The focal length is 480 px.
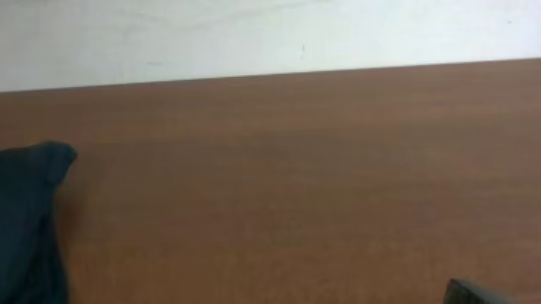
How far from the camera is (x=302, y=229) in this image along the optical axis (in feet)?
1.222

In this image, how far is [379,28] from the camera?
2.029 ft

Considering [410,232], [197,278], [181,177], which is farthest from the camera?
[181,177]

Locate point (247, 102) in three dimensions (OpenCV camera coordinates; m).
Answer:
(-0.028, -0.057, 0.556)

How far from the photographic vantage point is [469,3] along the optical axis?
0.622m

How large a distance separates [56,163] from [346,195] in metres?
0.241

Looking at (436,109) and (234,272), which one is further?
(436,109)

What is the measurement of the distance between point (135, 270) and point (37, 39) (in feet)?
1.197

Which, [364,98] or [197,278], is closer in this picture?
[197,278]

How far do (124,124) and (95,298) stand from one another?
244mm

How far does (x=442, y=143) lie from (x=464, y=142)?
22 millimetres

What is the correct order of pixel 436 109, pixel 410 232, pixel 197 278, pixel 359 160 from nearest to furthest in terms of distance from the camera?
pixel 197 278 → pixel 410 232 → pixel 359 160 → pixel 436 109

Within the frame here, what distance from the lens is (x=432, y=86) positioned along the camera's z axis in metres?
0.599

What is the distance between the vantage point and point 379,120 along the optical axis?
0.524 m

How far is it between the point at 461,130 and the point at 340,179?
158 millimetres

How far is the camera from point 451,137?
49.6cm

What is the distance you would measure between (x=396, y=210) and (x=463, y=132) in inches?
6.22

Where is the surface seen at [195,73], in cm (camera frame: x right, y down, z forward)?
(-9.6, -10.1, 60.7)

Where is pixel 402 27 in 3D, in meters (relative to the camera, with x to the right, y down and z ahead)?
(0.164, -0.157, 0.623)

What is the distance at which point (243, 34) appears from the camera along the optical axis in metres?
0.592

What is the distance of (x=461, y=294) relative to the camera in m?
0.094

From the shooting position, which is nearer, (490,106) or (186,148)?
(186,148)

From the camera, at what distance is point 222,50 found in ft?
1.962
